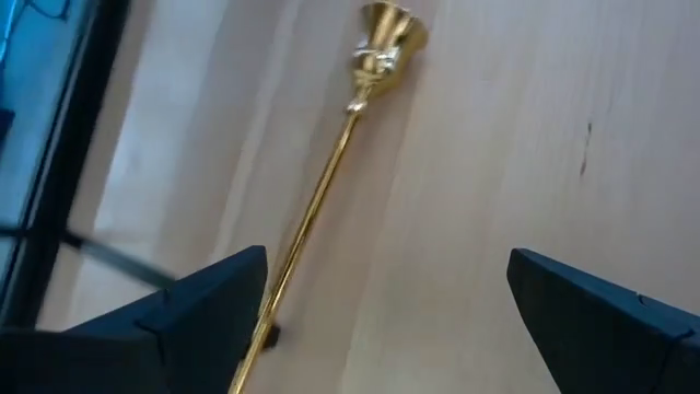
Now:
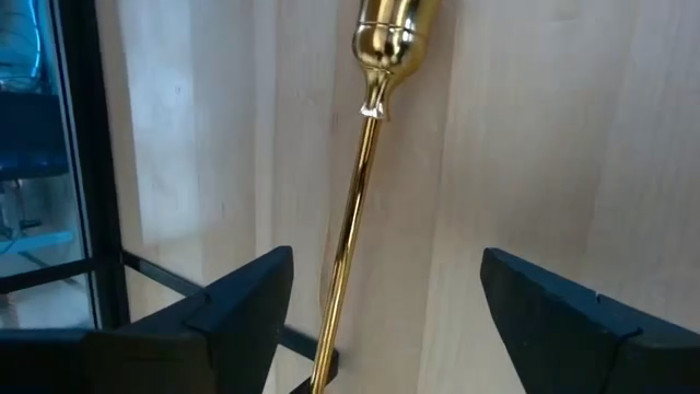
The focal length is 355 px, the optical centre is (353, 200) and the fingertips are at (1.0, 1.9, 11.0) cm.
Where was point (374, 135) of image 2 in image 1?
[353, 128]
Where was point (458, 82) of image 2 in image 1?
[414, 111]
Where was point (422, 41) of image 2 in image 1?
[399, 72]
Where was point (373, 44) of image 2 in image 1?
[364, 63]
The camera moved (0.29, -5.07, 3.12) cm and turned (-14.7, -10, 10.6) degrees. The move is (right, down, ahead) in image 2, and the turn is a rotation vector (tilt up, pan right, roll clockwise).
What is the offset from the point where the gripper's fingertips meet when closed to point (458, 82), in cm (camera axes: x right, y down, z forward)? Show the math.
Same point in image 1: (414, 111)
Lens distortion: small
Without the rotation = (414, 111) rotated by (14.7, 10, -10.6) degrees = (461, -20)
Shift in y = -20 - 82 = -102 px
Pixels from centre = -20 - 200 = -220 px
Depth = (focal length × move down - pixels from centre × move ahead) / shift = (355 × (-5.07) - (-220) × 3.12) / (-102) = (-1799.85 - (-686.4)) / (-102) = -1113.45 / (-102) = 10.9 cm
Right of the camera = (x - centre x) × depth / focal length = (458 - 353) × 10.9 / 355 = 3.2 cm
Down from the camera = (y - centre y) × depth / focal length = (82 - 200) × 10.9 / 355 = -3.6 cm
From the fingertips = (right, down, depth) - fingertips = (3.2, -3.6, 10.9) - (1.0, 1.9, 11.0) = (2.2, -5.5, -0.1) cm
Would closing now pinch that exact spot? no
